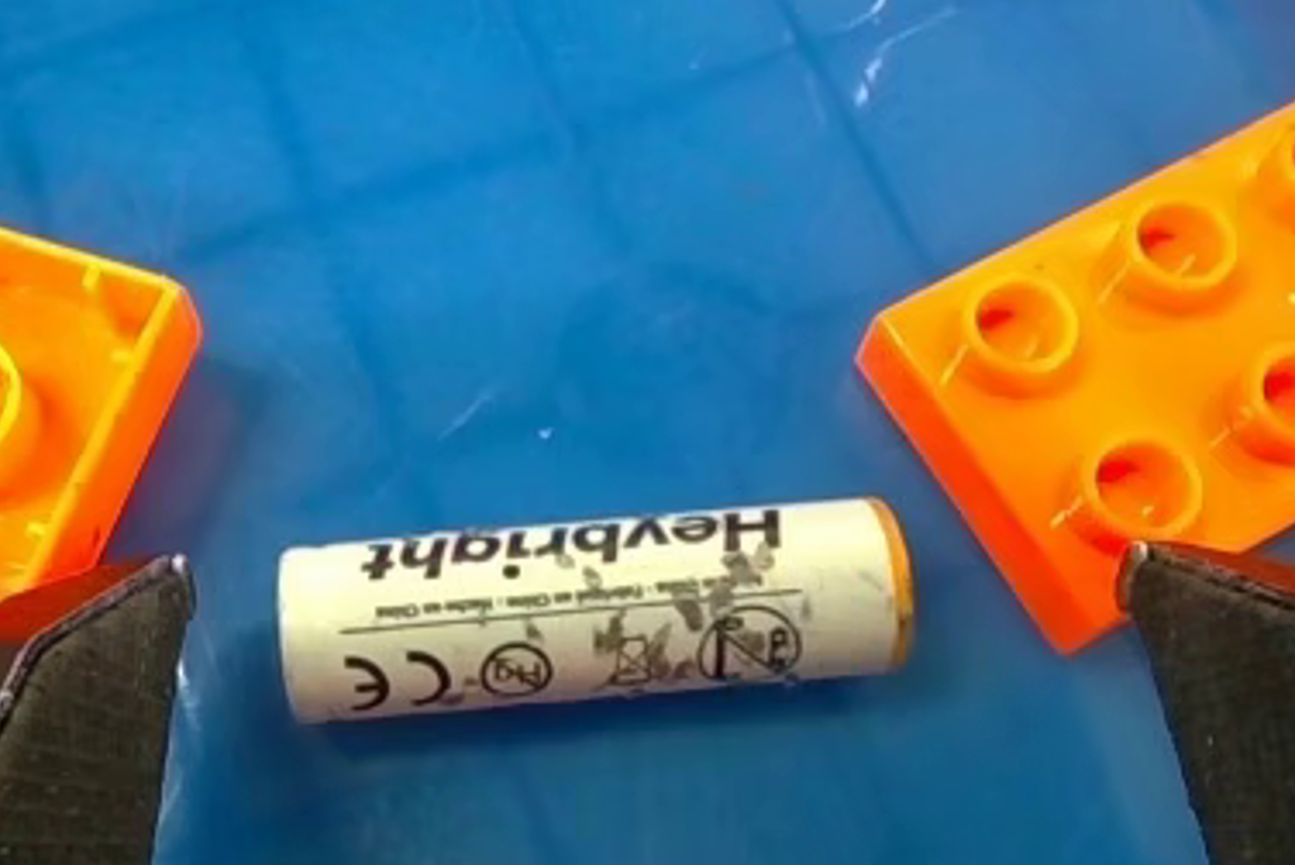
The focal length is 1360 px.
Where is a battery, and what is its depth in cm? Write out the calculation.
Location: (594, 608)
Opposite edges: (282, 636), (910, 582)
Span in pixels = sqrt((910 - 282)**2 + (636 - 582)**2) = 630 px
Actual span ~ 4.9 cm
Distance from the camera = focal length * actual span / span in pixels = 1360 * 4.9 / 630 = 10.6 cm
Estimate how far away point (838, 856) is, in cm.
10.8
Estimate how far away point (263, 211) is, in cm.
13.2
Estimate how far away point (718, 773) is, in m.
0.11
